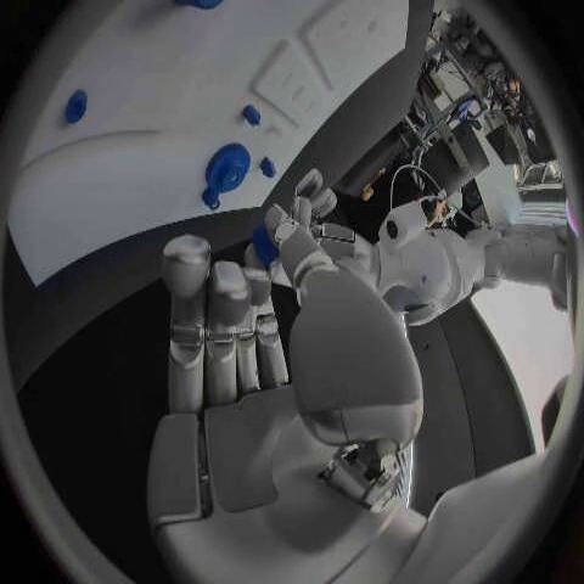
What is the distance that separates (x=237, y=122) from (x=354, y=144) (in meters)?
0.399

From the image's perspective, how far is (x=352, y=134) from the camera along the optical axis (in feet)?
1.042

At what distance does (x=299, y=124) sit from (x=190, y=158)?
15.9 cm

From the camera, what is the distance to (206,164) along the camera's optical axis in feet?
0.500

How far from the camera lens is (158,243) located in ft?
0.652

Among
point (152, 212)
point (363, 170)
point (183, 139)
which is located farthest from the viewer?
point (363, 170)

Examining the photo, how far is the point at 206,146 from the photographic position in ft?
0.435

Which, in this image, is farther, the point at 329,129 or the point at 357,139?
the point at 357,139

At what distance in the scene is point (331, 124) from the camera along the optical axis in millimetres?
243

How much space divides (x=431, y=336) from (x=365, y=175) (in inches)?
73.72

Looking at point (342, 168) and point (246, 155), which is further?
point (342, 168)

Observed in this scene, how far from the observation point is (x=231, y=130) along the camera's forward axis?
0.452 feet

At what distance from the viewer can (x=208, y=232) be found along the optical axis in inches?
11.35

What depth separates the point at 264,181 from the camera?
0.899 feet

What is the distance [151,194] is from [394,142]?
5.245 ft

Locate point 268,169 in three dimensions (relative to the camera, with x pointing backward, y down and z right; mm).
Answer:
(-218, -146, -27)

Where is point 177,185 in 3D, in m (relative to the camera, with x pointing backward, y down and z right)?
(-0.144, -0.095, -0.122)

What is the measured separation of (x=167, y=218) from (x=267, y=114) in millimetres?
159

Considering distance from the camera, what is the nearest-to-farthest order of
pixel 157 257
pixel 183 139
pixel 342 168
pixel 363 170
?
pixel 183 139, pixel 157 257, pixel 342 168, pixel 363 170

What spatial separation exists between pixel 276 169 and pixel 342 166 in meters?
0.344

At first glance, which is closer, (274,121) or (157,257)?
(274,121)

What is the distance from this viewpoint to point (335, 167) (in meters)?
0.450

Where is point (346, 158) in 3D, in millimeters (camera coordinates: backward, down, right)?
(-439, -341, 189)
